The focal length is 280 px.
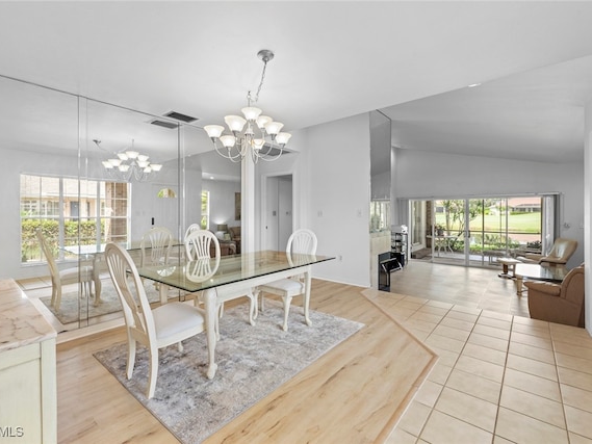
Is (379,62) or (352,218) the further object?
(352,218)

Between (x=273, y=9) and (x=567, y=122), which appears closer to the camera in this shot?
(x=273, y=9)

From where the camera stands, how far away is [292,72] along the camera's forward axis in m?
2.44

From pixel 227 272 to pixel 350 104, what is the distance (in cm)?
227

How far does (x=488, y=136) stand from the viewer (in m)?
5.25

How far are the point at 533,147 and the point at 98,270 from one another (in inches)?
290

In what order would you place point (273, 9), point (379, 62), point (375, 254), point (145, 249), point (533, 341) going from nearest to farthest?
point (273, 9)
point (379, 62)
point (533, 341)
point (145, 249)
point (375, 254)

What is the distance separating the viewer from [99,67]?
2.25 metres

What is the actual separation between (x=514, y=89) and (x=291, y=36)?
2813mm

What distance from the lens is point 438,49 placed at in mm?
2125

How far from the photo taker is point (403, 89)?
2.82 metres

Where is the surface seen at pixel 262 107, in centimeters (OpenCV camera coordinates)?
(-40, -134, 326)

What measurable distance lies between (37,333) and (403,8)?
2.41 meters

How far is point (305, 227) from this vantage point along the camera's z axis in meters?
5.47

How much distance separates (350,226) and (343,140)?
153cm

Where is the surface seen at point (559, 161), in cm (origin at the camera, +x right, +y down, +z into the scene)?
(580, -133, 644)

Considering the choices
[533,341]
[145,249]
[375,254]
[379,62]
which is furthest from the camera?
[375,254]

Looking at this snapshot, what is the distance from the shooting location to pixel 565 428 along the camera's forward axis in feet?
5.48

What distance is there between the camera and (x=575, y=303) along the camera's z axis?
3178 mm

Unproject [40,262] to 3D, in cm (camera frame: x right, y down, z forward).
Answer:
(-251, 40, 262)

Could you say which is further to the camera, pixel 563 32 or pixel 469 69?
pixel 469 69

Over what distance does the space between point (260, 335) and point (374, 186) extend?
3.17 m

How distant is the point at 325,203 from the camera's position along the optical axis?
17.3 feet
